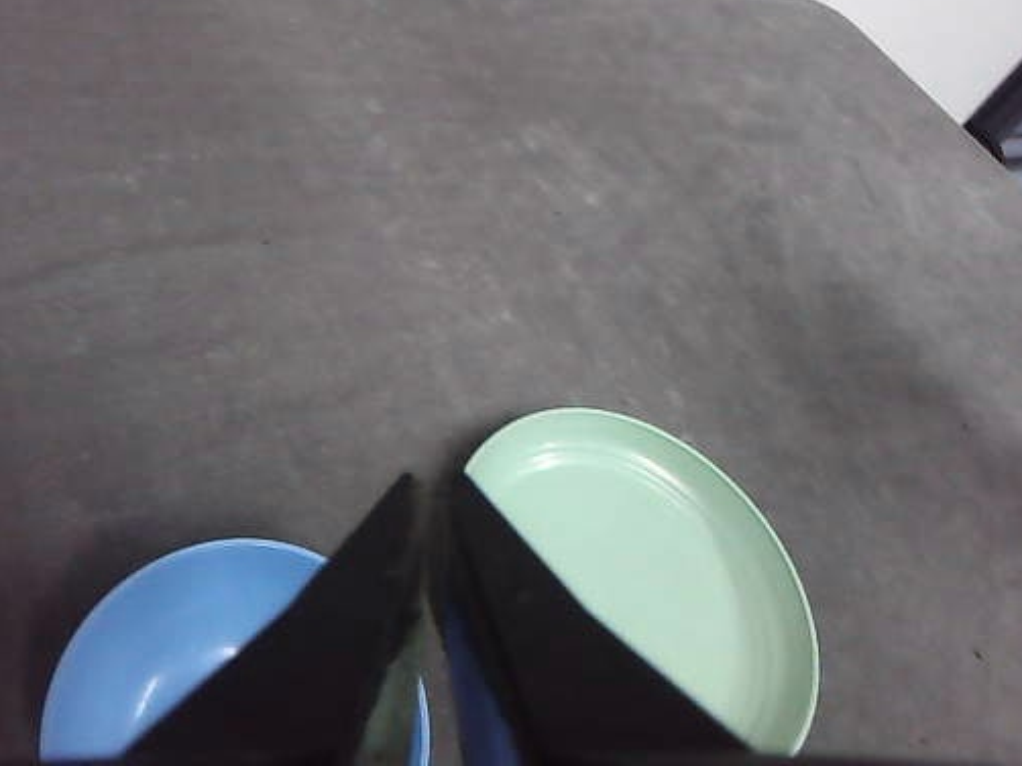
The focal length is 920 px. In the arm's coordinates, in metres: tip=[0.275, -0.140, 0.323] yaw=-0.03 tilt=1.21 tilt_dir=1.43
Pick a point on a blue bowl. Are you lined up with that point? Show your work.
Blue bowl: pixel (186, 667)
Spot straight below the gripper: below the picture
Gap right in the picture ≈ -0.020 m
Gap up in the picture ≈ 0.105 m
Picture right, in the arm's axes = (cos(yaw), sin(yaw)) = (cos(-0.03), sin(-0.03)) = (1.000, -0.030)
Picture up, in the arm's axes = (-sin(yaw), cos(yaw)) = (0.030, 1.000)
Move = gap right * picture right + gap up * picture up = -0.020 * (1.000, -0.030) + 0.105 * (0.030, 1.000) = (-0.017, 0.106) m
New position = tip + move = (0.275, -0.140) + (-0.017, 0.106) = (0.258, -0.034) m
Distance to move = sqrt((-0.017)^2 + 0.106^2) = 0.107 m
Lined up (within 0.02 m)? 0.107 >= 0.02, so no
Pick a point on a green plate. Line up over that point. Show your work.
Green plate: pixel (664, 571)
Spot straight below the gripper: below the picture
Gap right in the picture ≈ 0.212 m
Gap up in the picture ≈ 0.188 m
Picture right, in the arm's axes = (cos(yaw), sin(yaw)) = (cos(-0.03), sin(-0.03)) = (1.000, -0.030)
Picture up, in the arm's axes = (-sin(yaw), cos(yaw)) = (0.030, 1.000)
Move = gap right * picture right + gap up * picture up = 0.212 * (1.000, -0.030) + 0.188 * (0.030, 1.000) = (0.218, 0.182) m
New position = tip + move = (0.275, -0.140) + (0.218, 0.182) = (0.493, 0.042) m
Distance to move = sqrt(0.218^2 + 0.182^2) = 0.284 m
Lined up to begin with (within 0.02 m)? 0.284 >= 0.02, so no
